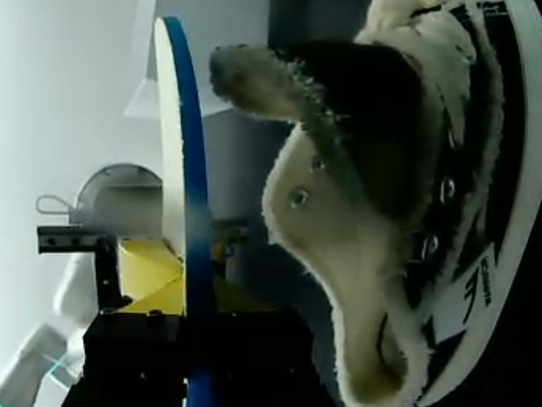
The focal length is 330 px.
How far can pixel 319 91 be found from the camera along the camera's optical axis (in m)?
0.075

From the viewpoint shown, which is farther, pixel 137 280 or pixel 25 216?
pixel 25 216

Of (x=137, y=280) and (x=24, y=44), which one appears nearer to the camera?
(x=137, y=280)

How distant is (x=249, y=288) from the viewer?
40.4 cm

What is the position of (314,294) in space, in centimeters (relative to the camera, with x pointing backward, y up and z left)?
(-28.5, -8.0, -4.1)

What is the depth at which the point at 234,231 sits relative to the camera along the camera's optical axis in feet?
0.734

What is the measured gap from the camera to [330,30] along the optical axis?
264mm

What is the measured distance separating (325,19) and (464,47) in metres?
0.207

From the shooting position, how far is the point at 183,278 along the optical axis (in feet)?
0.329

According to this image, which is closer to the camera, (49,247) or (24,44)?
(49,247)

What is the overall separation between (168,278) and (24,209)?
1542 millimetres

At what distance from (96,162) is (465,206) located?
5.011 ft

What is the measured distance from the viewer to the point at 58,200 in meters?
1.279

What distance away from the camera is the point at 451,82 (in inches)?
3.68

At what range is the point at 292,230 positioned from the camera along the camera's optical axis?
0.155 m

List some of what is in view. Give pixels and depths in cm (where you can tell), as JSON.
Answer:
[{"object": "insole", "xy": [187, 260]}, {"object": "shoe", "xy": [404, 197], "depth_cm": 8.3}]

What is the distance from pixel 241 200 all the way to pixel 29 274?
4.642ft

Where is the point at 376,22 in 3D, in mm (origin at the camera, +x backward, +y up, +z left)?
(-113, 68, -45)
